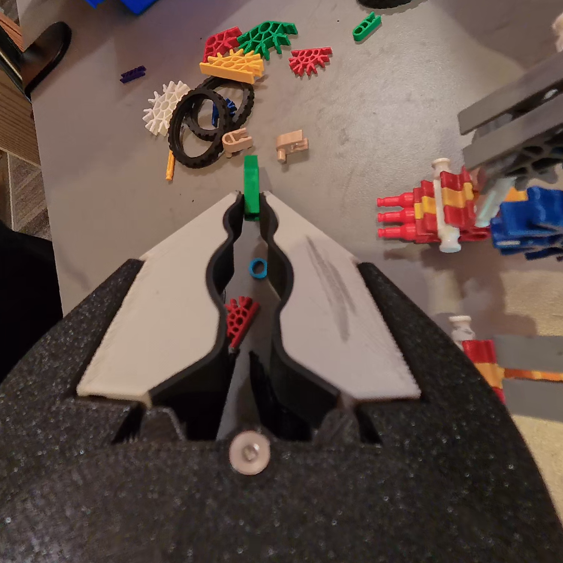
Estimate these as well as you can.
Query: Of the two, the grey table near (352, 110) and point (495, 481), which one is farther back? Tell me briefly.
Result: The grey table near (352, 110) is further.
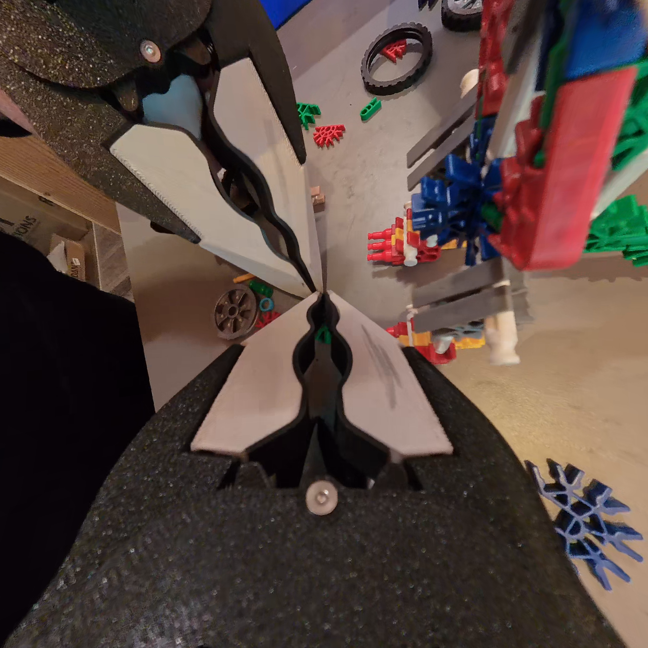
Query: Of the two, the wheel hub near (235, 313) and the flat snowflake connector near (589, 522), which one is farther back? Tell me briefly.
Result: The wheel hub is further.
